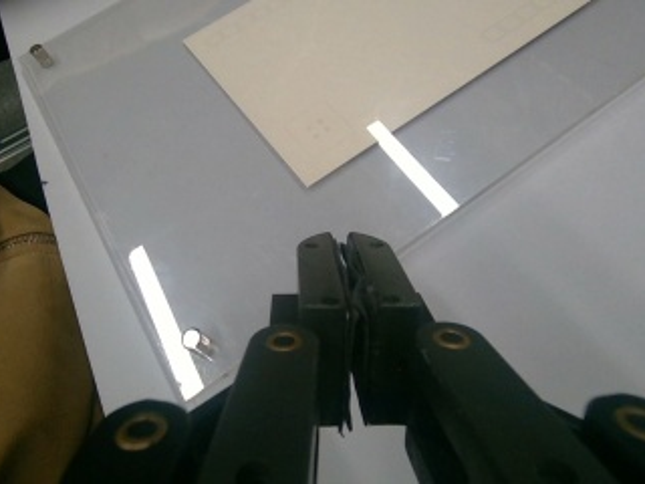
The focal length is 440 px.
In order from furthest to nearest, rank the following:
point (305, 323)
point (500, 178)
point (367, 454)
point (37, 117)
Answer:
point (37, 117)
point (500, 178)
point (367, 454)
point (305, 323)

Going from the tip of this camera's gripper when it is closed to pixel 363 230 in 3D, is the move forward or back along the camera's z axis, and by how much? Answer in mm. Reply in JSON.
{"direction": "forward", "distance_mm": 82}

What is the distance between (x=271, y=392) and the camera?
0.061 meters

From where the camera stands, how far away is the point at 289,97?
23.2 cm

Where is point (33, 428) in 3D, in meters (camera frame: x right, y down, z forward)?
(-0.133, 0.086, 0.194)

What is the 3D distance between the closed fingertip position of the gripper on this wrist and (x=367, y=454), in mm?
81

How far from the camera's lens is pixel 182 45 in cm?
25.9

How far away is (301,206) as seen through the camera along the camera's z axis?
20.3 centimetres

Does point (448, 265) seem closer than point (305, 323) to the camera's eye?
No

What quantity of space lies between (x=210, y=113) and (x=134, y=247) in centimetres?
8.3

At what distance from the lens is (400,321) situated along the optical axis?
7.8 centimetres

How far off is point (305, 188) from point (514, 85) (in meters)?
0.117

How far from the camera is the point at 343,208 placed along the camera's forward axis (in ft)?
0.659

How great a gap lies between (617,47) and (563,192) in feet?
0.309

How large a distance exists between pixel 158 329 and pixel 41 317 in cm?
9.0

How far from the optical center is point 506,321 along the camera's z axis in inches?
6.61

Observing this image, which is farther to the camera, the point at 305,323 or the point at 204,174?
the point at 204,174

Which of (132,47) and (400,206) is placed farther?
(132,47)

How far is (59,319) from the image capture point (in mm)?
228

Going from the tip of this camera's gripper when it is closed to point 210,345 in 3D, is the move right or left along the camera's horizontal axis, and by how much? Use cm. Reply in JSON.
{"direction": "left", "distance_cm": 4.9}

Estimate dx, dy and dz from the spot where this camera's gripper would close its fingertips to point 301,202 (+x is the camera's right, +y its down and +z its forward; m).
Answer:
(-0.013, -0.025, 0.091)

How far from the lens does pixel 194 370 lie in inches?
6.80

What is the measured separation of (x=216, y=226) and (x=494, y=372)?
157mm

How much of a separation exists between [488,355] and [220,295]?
136mm

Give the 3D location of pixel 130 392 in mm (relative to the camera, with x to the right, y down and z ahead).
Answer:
(-77, 60, 172)

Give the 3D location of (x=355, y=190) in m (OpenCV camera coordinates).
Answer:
(0.015, -0.024, 0.204)

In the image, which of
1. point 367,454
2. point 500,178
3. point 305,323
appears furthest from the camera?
point 500,178
